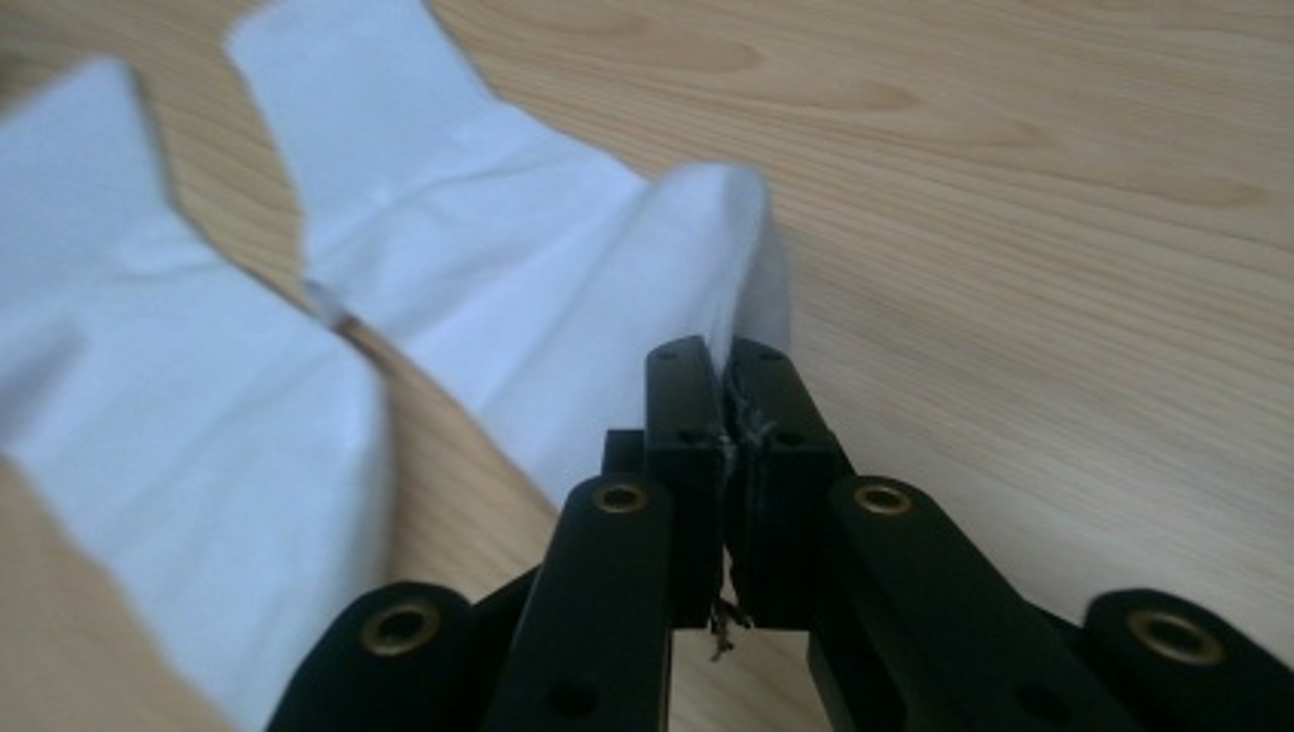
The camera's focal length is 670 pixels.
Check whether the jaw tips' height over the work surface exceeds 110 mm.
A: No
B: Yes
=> A
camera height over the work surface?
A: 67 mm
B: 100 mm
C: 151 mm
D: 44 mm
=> C
